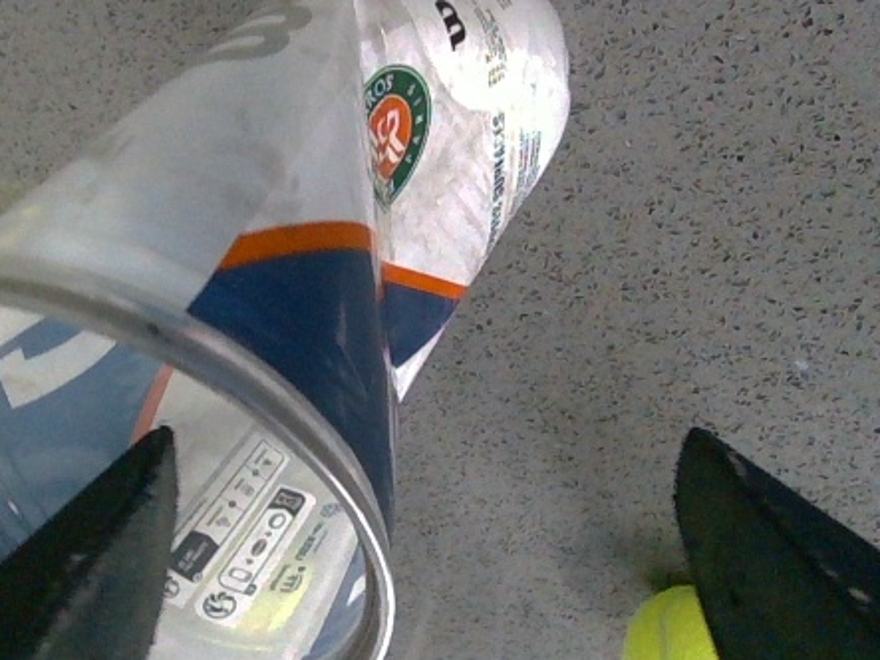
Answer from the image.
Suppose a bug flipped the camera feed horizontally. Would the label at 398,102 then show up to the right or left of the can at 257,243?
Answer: Left
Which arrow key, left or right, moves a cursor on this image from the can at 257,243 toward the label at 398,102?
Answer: Right
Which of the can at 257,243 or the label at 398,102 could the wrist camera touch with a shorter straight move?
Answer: The can
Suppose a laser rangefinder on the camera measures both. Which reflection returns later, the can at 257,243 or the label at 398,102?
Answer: The label
